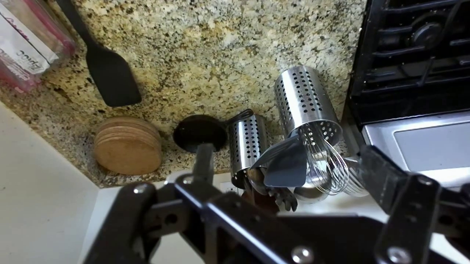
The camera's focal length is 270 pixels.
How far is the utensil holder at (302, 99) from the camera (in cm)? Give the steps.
True span ≈ 11.3 cm
Edge pixels: (280, 119), (330, 99)
Span in the image = sqrt((330 - 280)^2 + (119 - 99)^2) = 54 px
Depth = focal length * true span / span in the image = 270 * 11.3 / 54 = 56.5 cm
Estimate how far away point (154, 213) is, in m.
0.109
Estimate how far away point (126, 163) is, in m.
0.771
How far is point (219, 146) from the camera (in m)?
0.827
